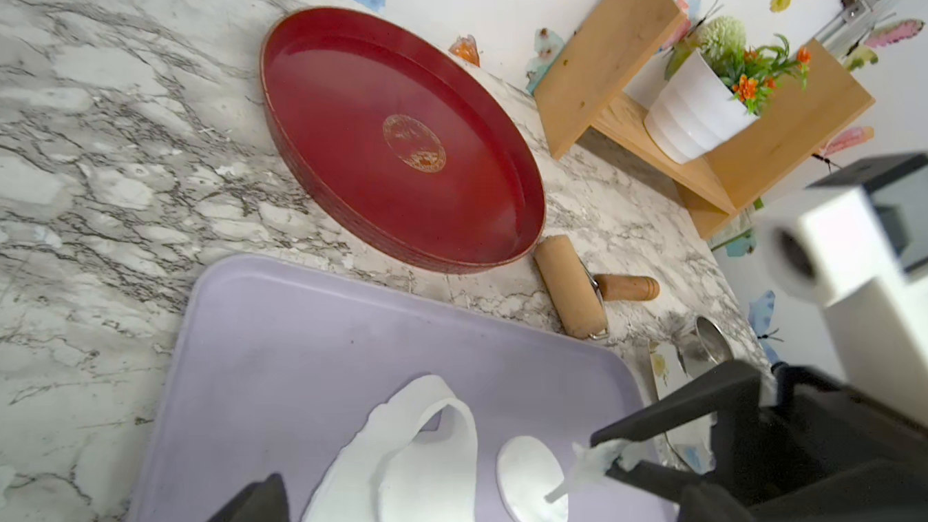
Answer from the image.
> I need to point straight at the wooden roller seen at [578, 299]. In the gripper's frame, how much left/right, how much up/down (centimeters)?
Go 9.2 cm right and 15.2 cm down.
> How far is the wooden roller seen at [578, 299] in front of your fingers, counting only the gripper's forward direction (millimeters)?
It's 303 mm.
